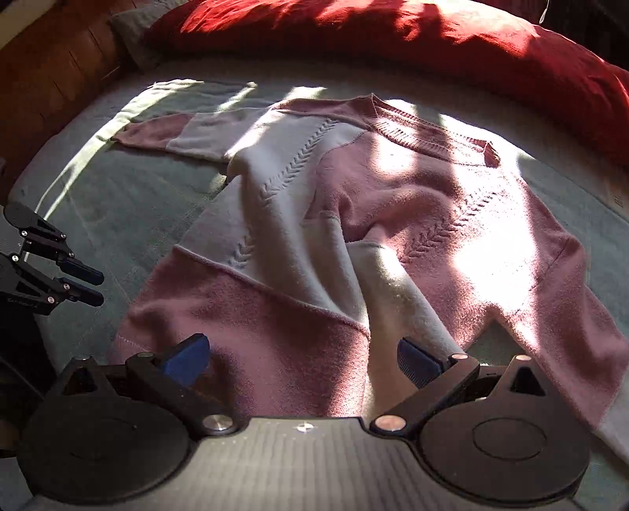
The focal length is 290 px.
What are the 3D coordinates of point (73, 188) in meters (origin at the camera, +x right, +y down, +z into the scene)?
(-0.510, -0.181, 0.482)

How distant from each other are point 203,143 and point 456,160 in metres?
0.384

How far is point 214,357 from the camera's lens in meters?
0.236

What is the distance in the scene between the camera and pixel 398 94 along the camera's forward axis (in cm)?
43.1

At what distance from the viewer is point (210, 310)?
275 mm

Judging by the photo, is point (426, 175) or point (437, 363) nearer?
point (437, 363)

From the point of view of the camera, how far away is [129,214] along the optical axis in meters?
0.385

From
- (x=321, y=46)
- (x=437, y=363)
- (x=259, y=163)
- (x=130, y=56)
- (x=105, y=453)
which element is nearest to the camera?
(x=105, y=453)

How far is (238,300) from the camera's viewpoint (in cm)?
27.3

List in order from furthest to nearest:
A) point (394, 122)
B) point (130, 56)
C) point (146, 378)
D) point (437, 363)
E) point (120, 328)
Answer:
point (130, 56)
point (394, 122)
point (120, 328)
point (437, 363)
point (146, 378)

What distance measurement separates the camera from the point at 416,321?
0.642 feet

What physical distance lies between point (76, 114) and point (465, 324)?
4.824 ft

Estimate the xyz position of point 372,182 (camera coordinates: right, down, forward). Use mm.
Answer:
(80, -101, 322)

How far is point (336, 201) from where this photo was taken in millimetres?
268

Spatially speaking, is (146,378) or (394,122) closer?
(146,378)

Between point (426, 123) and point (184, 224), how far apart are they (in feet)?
1.225

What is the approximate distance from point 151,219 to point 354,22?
1.853 feet

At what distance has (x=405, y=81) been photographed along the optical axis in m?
0.452

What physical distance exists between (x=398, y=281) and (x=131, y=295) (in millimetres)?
296

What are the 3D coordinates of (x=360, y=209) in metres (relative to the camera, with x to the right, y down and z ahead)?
(0.057, -0.061, 0.286)

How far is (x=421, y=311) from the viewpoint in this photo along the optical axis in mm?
196

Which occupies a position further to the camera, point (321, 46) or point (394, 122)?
point (321, 46)

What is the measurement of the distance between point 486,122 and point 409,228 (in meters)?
0.287
